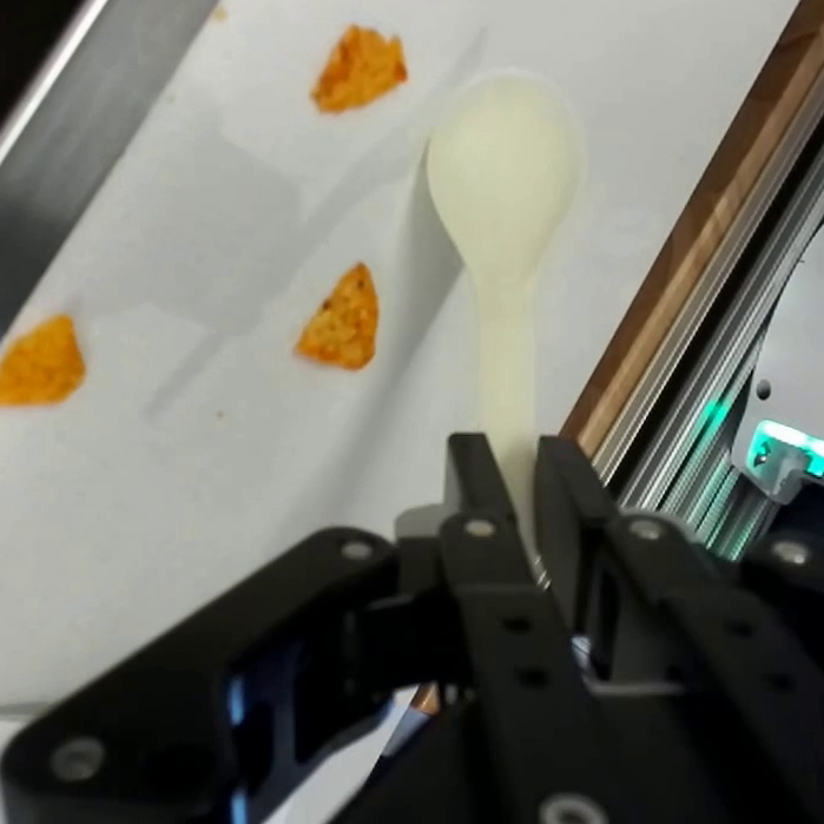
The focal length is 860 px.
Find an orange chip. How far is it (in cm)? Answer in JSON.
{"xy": [337, 342], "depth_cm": 20.5}
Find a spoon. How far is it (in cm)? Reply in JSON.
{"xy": [505, 165], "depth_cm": 20.1}
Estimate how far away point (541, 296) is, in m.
0.27
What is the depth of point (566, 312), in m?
0.28
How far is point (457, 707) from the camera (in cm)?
9.3
